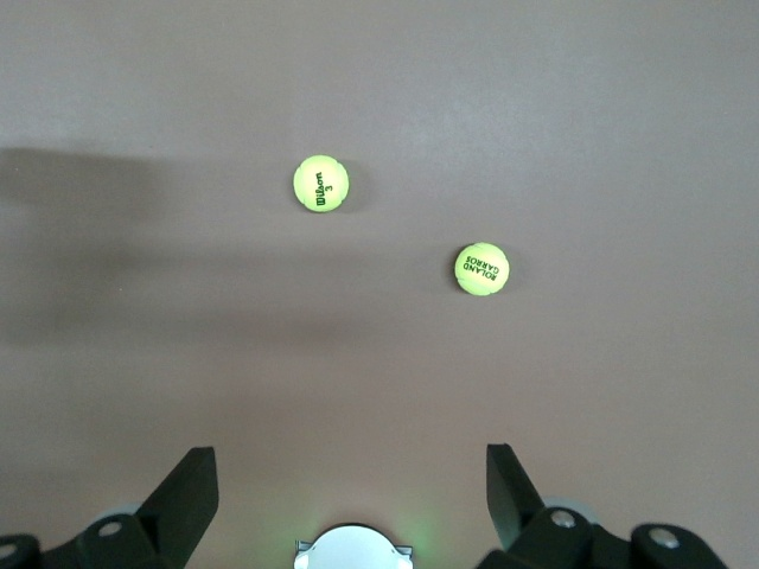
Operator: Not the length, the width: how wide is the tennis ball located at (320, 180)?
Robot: 6.6 centimetres
